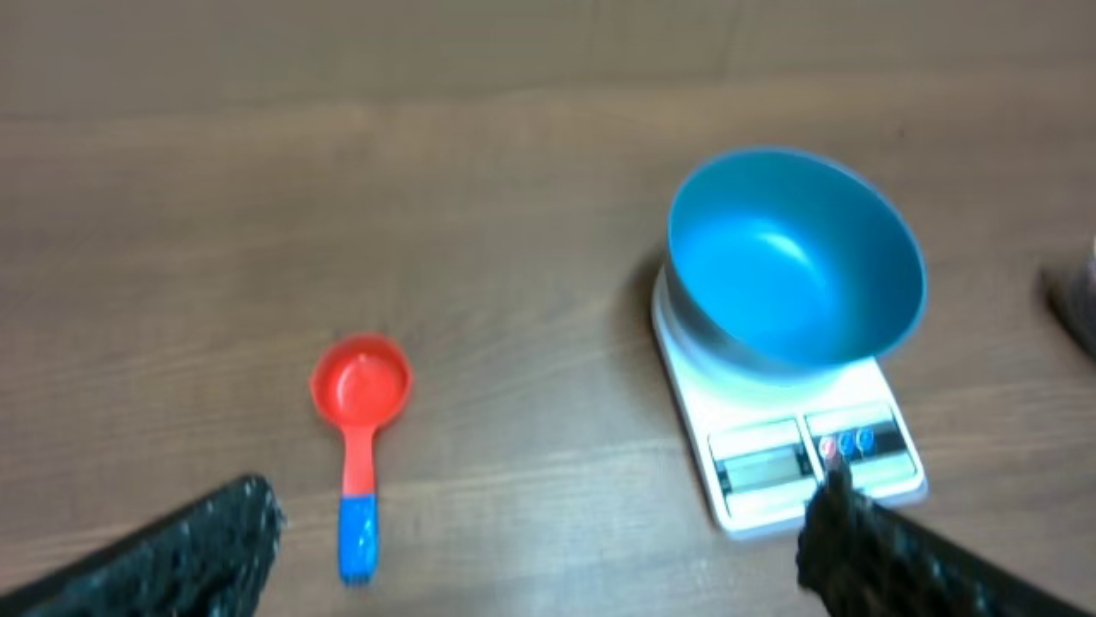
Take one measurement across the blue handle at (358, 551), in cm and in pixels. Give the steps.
True size ≈ 5.0 cm
Edges: (358, 496), (358, 583)
Size in pixels = 583 − 496 = 87 px
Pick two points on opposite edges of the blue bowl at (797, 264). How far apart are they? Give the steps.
True size ≈ 16.7 cm
Edges: (671, 216), (924, 301)
Size in pixels = √((924 − 671)² + (301 − 216)²) = 267 px
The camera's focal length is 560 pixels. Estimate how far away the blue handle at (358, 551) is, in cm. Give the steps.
Depth = focal length × true size ÷ size in pixels = 560 × 5.0 ÷ 87 = 32.2 cm
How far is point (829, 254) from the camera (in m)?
0.417
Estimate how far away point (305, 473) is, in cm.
37.0
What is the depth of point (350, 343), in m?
0.391
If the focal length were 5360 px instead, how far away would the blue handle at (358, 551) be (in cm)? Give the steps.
Depth = focal length × true size ÷ size in pixels = 5360 × 5.0 ÷ 87 = 308.0 cm
